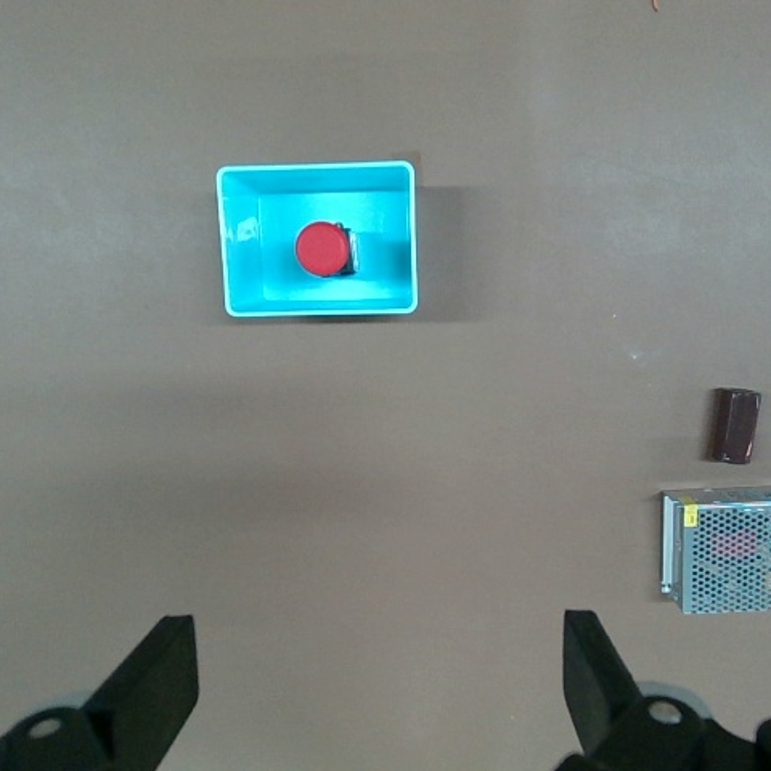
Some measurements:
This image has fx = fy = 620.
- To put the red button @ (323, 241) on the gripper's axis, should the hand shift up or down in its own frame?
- up
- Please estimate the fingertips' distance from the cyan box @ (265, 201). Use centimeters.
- 43.2 centimeters
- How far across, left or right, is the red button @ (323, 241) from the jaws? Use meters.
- left 0.061 meters
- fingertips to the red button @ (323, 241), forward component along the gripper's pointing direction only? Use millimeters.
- 295 millimeters
